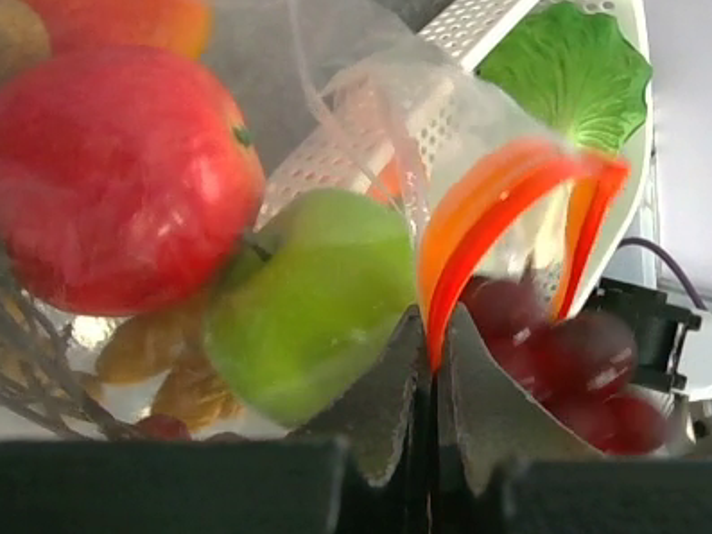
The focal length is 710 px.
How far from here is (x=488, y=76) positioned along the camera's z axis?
1.527ft

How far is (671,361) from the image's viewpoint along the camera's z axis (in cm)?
52.0

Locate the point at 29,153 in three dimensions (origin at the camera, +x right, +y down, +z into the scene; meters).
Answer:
(-0.087, -0.031, 0.198)

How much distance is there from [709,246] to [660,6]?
31.5 centimetres

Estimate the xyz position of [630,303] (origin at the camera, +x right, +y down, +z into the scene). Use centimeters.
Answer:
(21.4, 2.9, 53.1)

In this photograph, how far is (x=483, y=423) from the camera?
0.279 ft

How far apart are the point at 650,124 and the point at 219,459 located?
1.861 ft

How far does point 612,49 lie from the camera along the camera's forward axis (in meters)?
0.456

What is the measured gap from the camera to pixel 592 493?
3.2 centimetres

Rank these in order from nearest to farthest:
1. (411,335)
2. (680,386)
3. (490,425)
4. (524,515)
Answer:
1. (524,515)
2. (490,425)
3. (411,335)
4. (680,386)

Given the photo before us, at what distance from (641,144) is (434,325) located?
47.5cm

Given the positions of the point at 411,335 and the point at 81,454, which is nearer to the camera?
the point at 81,454

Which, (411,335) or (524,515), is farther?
(411,335)

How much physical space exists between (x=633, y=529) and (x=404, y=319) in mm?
104

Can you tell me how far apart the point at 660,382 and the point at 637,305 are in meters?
0.061

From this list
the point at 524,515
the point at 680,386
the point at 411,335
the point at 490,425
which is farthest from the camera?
the point at 680,386

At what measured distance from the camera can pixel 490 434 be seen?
8.2 centimetres

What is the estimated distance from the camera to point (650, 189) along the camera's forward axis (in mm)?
802

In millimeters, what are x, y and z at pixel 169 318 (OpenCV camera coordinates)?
(-50, 14, 200)

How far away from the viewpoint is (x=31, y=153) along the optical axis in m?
0.198

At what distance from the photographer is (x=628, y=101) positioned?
45.6 centimetres

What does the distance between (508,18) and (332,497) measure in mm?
361
